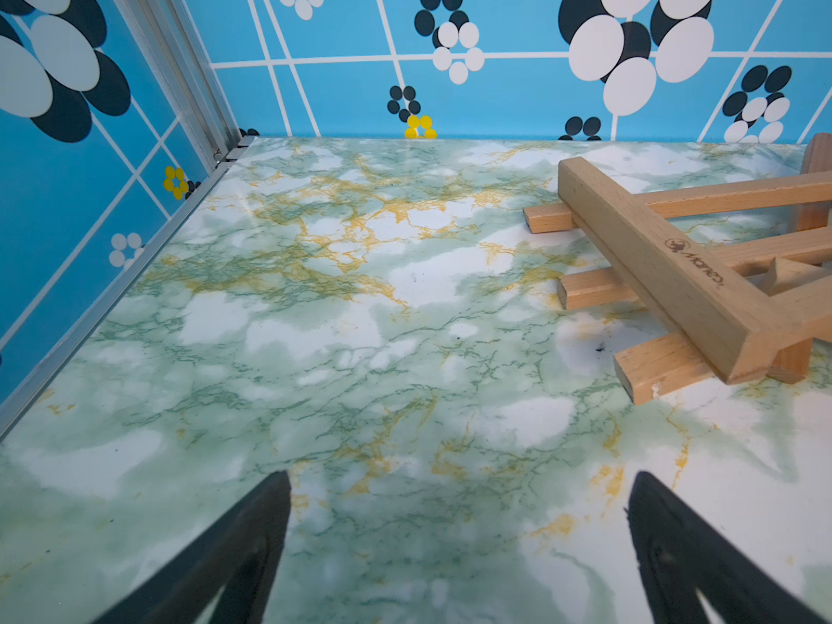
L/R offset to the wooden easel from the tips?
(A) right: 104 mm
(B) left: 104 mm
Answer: (A) right: 104 mm
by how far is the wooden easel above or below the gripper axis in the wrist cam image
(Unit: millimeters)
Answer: Up: 19 mm
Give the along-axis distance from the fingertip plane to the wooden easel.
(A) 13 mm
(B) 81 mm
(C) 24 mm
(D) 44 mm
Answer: (D) 44 mm
